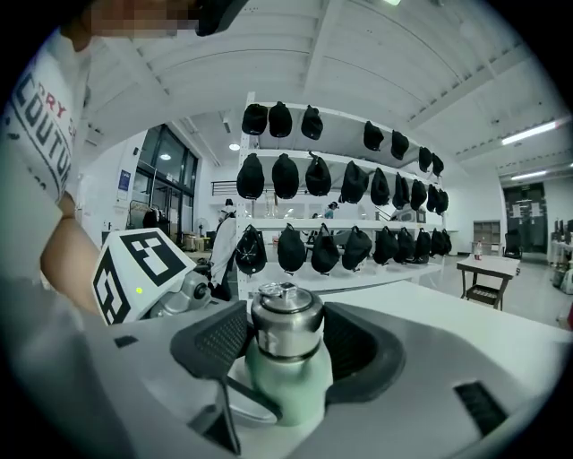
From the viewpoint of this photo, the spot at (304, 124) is 70.4 centimeters away.
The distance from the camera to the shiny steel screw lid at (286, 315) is 8.7 centimeters.
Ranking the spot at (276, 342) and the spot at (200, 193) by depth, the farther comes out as the spot at (200, 193).
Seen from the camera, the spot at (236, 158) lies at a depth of 554.9 centimeters.
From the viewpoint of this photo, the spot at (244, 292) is 71.6 centimeters away.
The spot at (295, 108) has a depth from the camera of 73.7 centimeters.
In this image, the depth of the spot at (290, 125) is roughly 72.7 centimeters.
